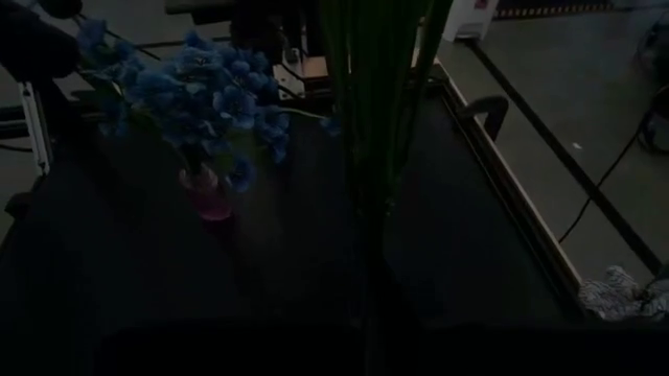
> In this image, which is closer: the spot at pixel (435, 81) or the spot at pixel (123, 190)? Answer in a sentence.
Looking at the spot at pixel (435, 81) and the spot at pixel (123, 190), what sits nearer the lens is the spot at pixel (123, 190).
> What's the distance from my viewpoint to the spot at pixel (609, 110)? Round it. Answer in a sentence.
Relative to the camera, the spot at pixel (609, 110) sits at a depth of 2.0 metres.
> Tell me the distance from the viewpoint to the spot at pixel (619, 69). Round it. Answer in a sentence.
The range from the camera to the spot at pixel (619, 69) is 2.3 metres.
> Seen from the camera, which is farther off, the spot at pixel (627, 96) or the spot at pixel (612, 244)? Answer in a sentence.
Of the spot at pixel (627, 96) and the spot at pixel (612, 244), the one with the larger depth is the spot at pixel (627, 96).
> Compute the depth of the spot at pixel (160, 148) in camera coordinates. Round it. Answer in a sentence.
The spot at pixel (160, 148) appears at a camera distance of 0.6 metres.
